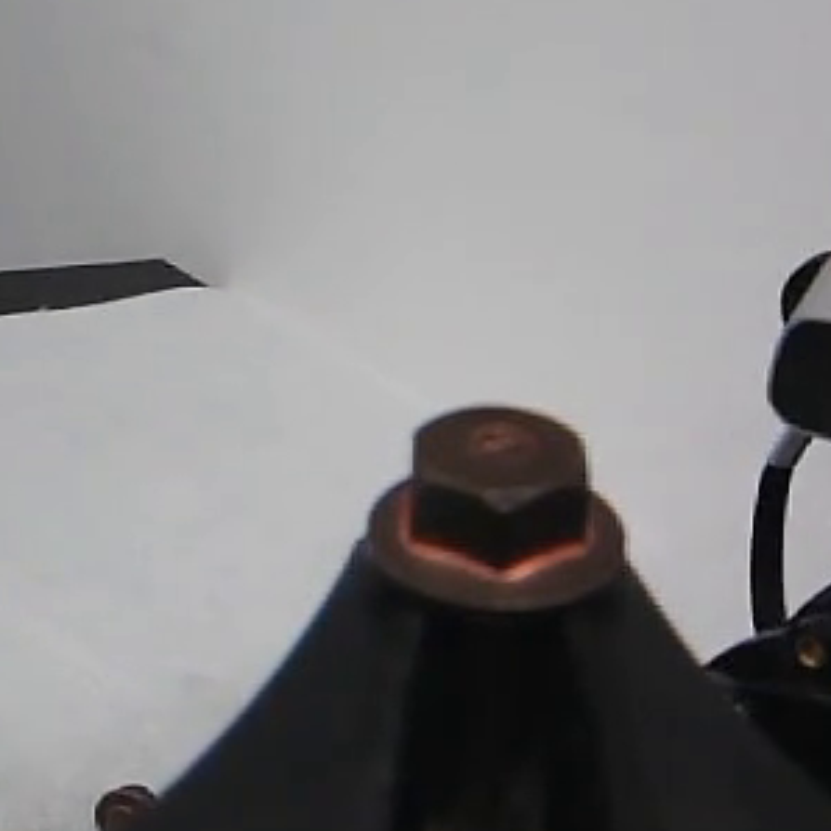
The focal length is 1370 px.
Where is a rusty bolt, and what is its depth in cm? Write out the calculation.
Position in the image: (500, 475)
Endpoints: (414, 488), (586, 488)
Apparent span = 586 - 414 = 172 px
Real span ≈ 1.4 cm
Depth = focal length × real span / apparent span = 1370 × 1.4 / 172 = 11.2 cm
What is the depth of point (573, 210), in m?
0.794
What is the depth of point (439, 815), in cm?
11.5
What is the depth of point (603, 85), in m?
0.775
